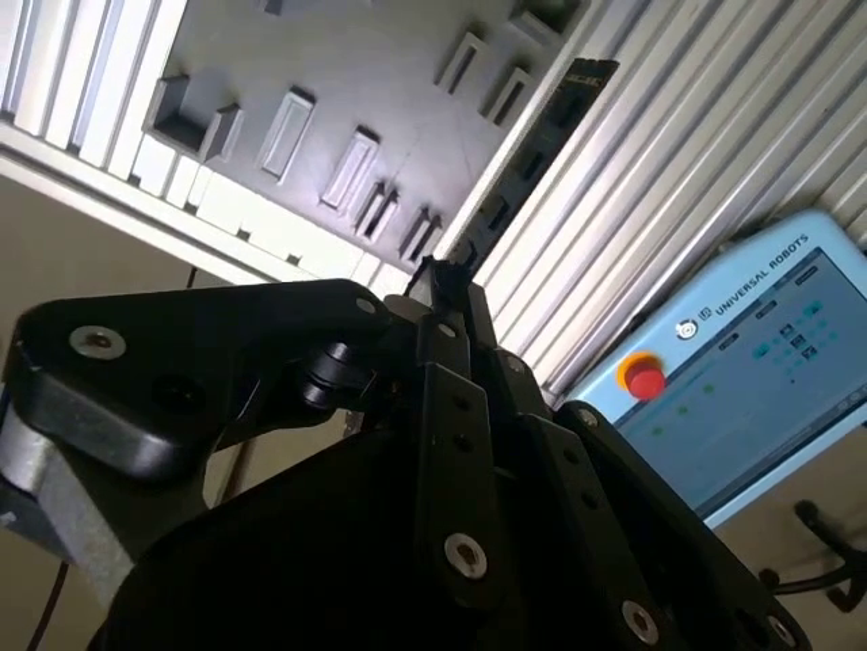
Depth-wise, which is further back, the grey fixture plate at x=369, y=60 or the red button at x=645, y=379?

the red button

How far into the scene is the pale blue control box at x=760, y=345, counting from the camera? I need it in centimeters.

42.5 centimeters

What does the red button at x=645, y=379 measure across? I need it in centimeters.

2.8 centimeters

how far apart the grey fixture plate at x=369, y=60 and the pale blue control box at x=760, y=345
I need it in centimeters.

36.4 centimeters

